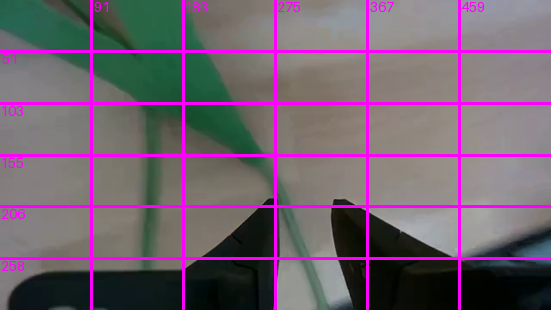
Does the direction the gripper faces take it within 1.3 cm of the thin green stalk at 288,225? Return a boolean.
false
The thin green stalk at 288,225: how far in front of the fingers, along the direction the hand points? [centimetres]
2.4
